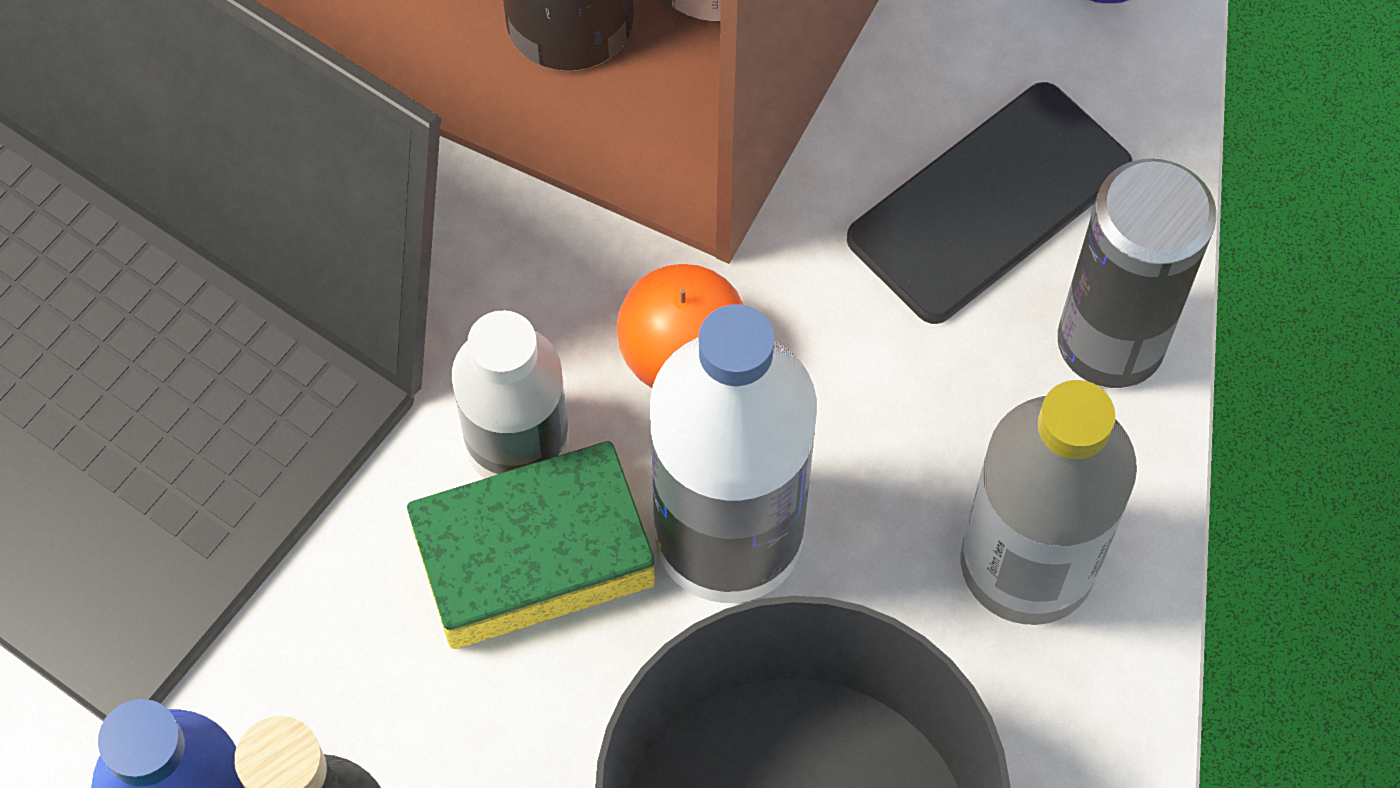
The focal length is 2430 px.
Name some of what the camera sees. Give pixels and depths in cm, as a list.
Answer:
- bottle [1048,504]: 101.5 cm
- sponge [531,544]: 110.5 cm

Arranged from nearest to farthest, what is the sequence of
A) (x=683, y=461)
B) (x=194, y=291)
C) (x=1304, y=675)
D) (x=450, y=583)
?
(x=683, y=461) → (x=450, y=583) → (x=194, y=291) → (x=1304, y=675)

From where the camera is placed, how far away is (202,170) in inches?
44.78

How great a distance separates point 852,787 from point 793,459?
0.563 feet

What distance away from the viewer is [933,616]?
1.12 metres

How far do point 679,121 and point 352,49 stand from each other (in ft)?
0.57

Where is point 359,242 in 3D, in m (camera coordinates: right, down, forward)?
(-0.154, -0.068, 1.097)

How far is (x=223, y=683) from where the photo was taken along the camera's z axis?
3.639ft

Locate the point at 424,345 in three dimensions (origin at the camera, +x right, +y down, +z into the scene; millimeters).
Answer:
(-129, -23, 1138)

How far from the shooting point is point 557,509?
43.79 inches

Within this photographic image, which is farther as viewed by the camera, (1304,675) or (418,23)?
(1304,675)

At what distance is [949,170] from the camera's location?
1219mm

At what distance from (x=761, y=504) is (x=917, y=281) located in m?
0.21

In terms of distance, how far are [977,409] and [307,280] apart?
0.33 m

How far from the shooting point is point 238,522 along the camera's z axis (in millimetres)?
1131

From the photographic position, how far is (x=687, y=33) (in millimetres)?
1255

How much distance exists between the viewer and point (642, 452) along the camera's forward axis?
3.806 feet

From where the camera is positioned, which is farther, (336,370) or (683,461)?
(336,370)
